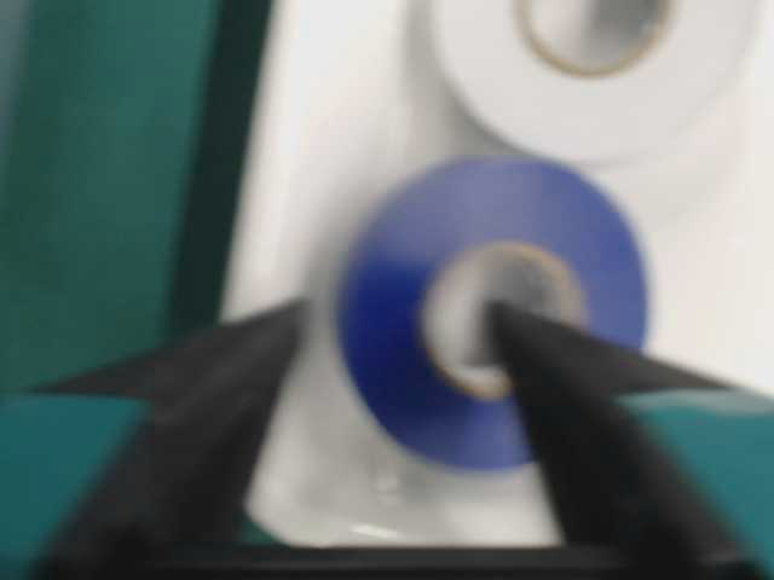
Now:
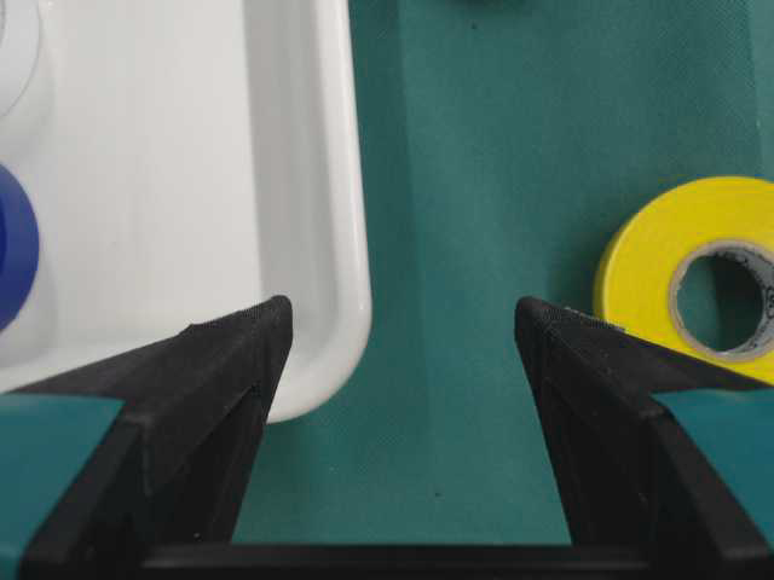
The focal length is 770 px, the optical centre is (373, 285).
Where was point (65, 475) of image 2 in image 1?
on the gripper
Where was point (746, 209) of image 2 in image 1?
out of view
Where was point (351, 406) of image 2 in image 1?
out of view
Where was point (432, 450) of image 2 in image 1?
out of view
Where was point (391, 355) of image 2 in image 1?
out of view
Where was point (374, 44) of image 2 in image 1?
out of view
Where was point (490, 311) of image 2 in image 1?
out of view
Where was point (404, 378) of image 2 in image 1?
out of view
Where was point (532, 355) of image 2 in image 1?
on the gripper
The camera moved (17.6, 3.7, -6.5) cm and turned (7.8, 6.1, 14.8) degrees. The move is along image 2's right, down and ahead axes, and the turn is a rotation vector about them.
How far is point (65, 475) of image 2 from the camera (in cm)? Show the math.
In image 1: it moves with the camera, so can't triangulate
Depth by eye ≈ 9.0 cm
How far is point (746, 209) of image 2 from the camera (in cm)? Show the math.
In image 1: out of view, so can't triangulate
Depth by eye ≈ 22.5 cm
